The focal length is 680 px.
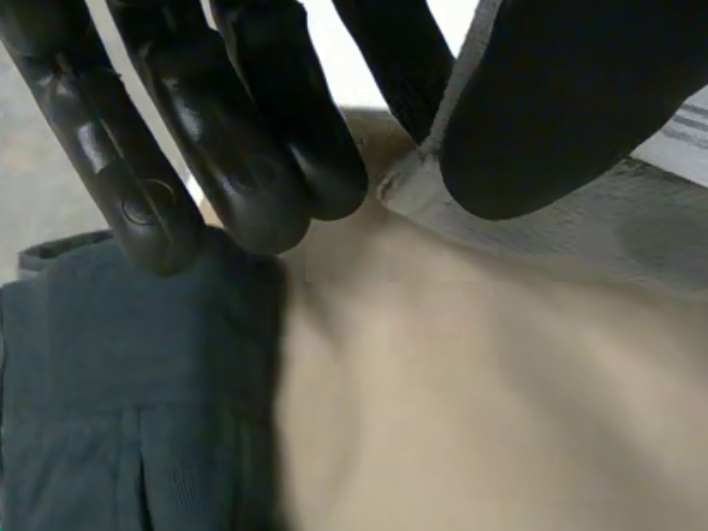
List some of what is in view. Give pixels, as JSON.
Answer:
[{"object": "beige cloth", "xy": [521, 427]}, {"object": "dark cloth", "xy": [126, 427]}]

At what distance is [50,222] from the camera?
59.6 centimetres

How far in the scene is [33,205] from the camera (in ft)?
1.921

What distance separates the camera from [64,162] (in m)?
0.586

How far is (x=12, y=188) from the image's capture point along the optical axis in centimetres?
57.4

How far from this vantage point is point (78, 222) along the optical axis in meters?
0.606
